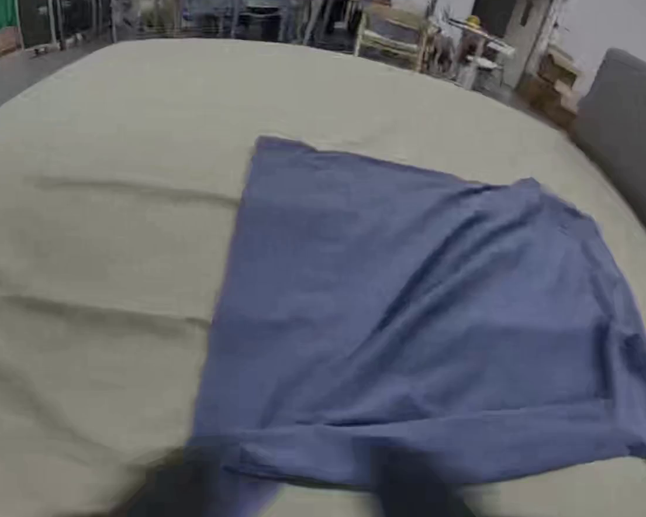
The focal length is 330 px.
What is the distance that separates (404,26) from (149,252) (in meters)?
2.816

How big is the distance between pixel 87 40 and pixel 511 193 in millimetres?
5930

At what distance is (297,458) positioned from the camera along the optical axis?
196mm

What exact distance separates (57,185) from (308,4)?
3.620 meters

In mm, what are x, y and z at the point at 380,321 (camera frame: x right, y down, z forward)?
(51, 55, 288)

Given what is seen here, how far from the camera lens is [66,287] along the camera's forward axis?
0.852 ft

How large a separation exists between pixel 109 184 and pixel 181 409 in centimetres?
32.2

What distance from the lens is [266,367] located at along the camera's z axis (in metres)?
0.244

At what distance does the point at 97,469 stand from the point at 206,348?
13.1 centimetres

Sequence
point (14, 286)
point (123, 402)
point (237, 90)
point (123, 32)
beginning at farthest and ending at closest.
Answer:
1. point (123, 32)
2. point (237, 90)
3. point (14, 286)
4. point (123, 402)

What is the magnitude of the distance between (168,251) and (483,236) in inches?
14.95

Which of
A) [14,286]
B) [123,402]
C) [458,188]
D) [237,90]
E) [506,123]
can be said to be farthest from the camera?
[506,123]

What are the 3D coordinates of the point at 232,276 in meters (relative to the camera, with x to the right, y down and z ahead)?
(-0.085, 0.016, 0.304)

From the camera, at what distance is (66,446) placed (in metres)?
0.168

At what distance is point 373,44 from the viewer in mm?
2394

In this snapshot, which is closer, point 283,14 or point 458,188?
point 458,188

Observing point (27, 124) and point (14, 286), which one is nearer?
point (14, 286)

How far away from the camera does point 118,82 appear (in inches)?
26.67

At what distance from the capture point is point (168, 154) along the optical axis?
1.441ft

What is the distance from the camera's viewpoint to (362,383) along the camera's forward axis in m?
0.246

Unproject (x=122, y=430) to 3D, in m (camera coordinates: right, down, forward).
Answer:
(-0.146, 0.123, 0.189)

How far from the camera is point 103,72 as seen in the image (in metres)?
0.745
